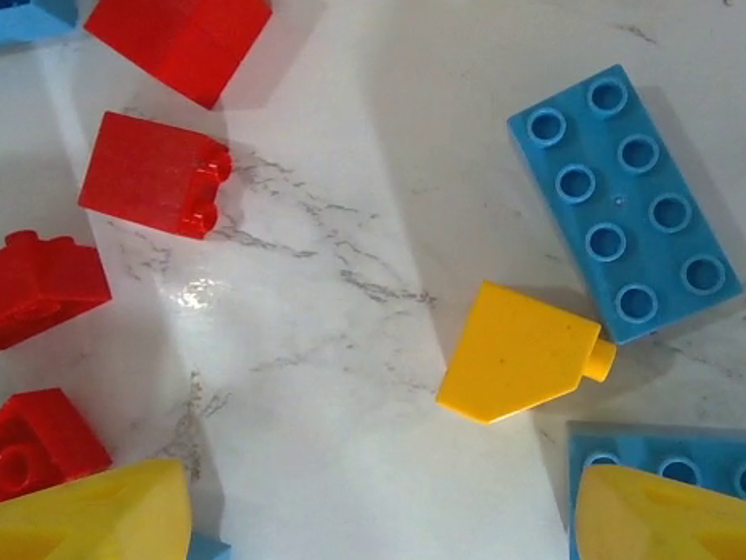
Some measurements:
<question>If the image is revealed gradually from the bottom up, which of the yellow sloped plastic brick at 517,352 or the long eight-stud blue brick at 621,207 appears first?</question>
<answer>The yellow sloped plastic brick.</answer>
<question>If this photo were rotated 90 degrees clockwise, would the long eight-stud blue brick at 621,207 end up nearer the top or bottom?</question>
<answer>Bottom.</answer>
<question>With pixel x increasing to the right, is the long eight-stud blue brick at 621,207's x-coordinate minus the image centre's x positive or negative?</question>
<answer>Positive.</answer>
